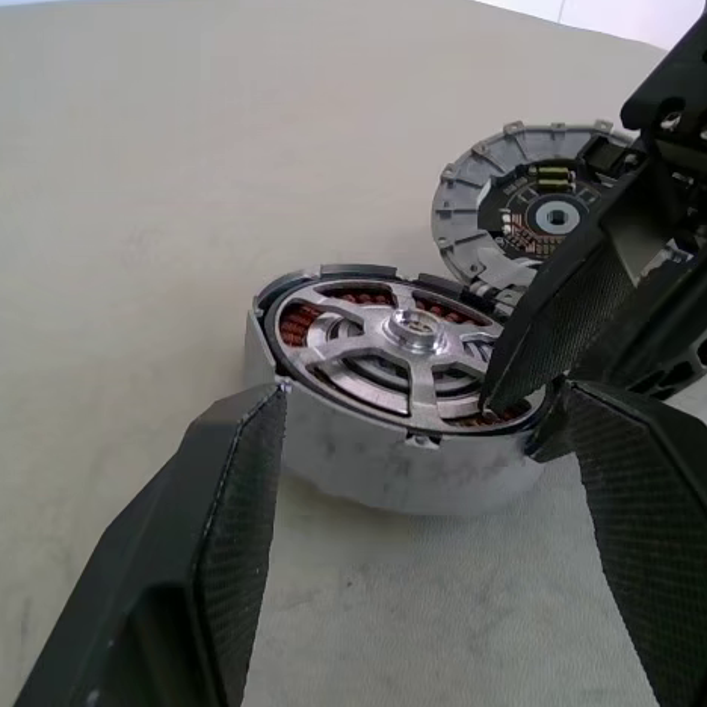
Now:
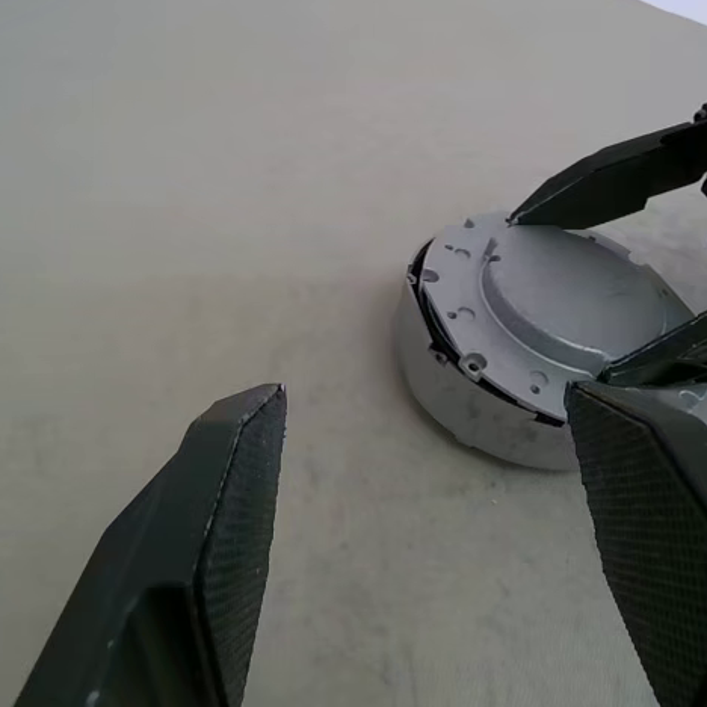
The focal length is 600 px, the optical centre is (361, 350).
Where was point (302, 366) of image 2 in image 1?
hidden
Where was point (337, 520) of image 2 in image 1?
hidden
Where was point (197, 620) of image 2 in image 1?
on the gripper
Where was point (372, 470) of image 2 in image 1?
[270, 594]
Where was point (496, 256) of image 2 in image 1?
moved
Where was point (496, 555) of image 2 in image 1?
[404, 672]
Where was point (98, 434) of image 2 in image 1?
out of view
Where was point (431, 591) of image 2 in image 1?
out of view
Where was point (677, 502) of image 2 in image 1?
on the gripper
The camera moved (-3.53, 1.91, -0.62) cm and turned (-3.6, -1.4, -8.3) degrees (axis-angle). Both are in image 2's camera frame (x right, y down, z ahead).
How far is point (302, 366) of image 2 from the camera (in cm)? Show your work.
In image 1: hidden, so can't triangulate
Depth ≈ 20.8 cm
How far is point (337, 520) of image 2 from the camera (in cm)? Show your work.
In image 1: hidden, so can't triangulate
Depth ≈ 17.1 cm
